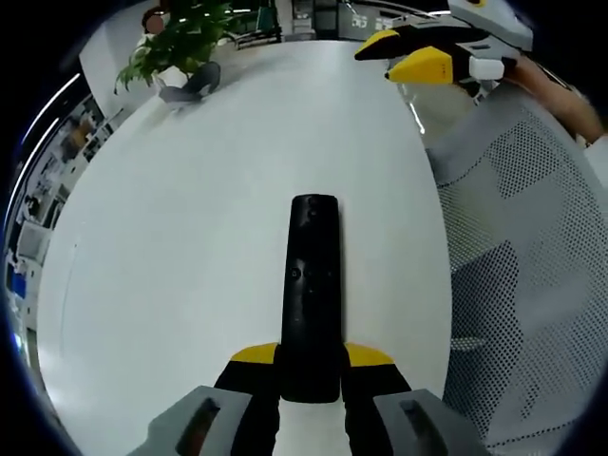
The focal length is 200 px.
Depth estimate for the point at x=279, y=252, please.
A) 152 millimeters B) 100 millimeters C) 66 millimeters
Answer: A
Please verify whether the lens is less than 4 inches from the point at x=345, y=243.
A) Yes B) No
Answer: B
